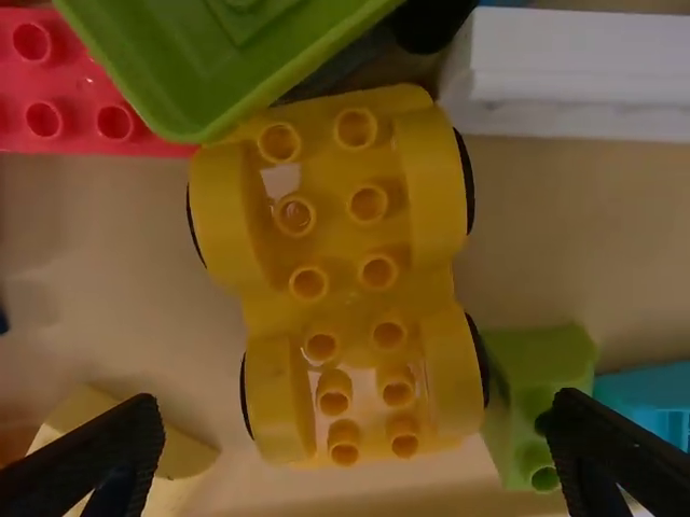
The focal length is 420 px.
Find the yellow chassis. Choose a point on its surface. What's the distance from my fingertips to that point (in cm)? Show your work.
Where the fingertips would meet: pixel (356, 415), depth ≈ 9.5 cm
Yellow chassis: pixel (352, 285), depth ≈ 9.7 cm
Forward = object depth - fingertip depth = 9.7 - 9.5 = 0.2 cm
Right of the fingertips ≈ -0.1 cm
Down from the fingertips ≈ -2.9 cm
Straight-line distance = √(forward² + right² + down²) = √(0.2² + (-0.1)² + (-2.9)²) = 2.9 cm
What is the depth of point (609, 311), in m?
0.126
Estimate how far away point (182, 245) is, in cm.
12.0
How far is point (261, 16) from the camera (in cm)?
8.6
